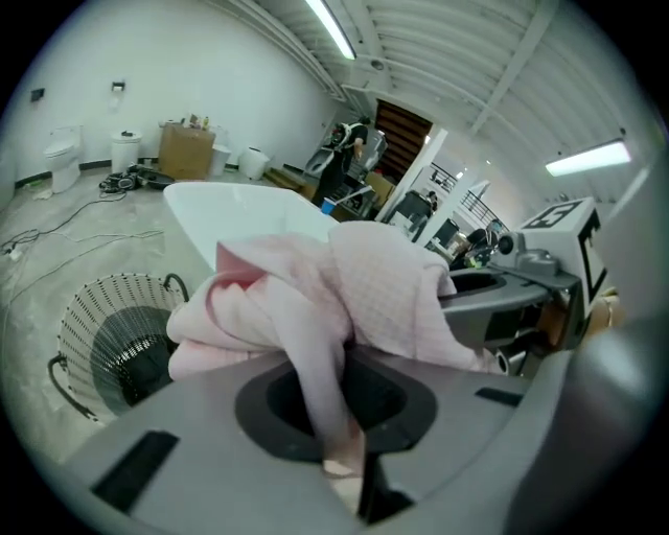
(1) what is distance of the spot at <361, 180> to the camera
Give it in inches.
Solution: The camera is 105.2 in from the spot at <361, 180>.
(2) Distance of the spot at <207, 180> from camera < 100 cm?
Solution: No
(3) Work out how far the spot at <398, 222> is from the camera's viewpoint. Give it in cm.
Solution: Its depth is about 228.2 cm.
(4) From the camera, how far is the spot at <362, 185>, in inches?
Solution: I'd estimate 94.9 in.
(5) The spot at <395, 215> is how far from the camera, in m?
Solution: Depth: 2.276 m.
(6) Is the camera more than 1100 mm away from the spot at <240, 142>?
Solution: Yes
